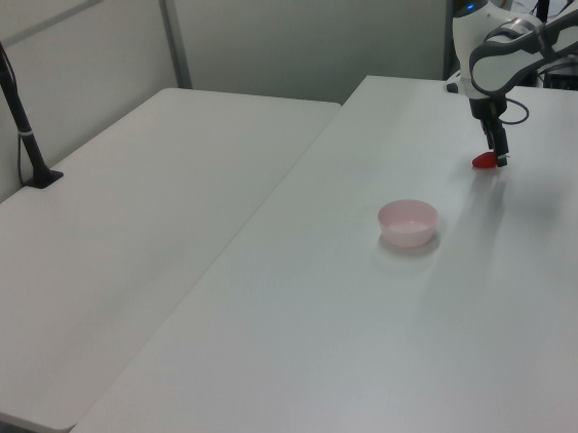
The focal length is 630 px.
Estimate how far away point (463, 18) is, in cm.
119.7
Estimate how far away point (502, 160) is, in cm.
137.0
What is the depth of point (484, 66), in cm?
113.0
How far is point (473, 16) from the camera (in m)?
1.188
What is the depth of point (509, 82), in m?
1.131
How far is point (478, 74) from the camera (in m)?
1.145
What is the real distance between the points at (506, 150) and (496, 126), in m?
0.055
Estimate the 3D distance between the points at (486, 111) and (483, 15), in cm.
20.2
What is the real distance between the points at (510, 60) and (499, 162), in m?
0.316
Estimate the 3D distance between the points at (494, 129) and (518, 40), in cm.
26.6
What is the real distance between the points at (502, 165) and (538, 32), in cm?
37.4
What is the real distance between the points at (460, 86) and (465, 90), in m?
0.014
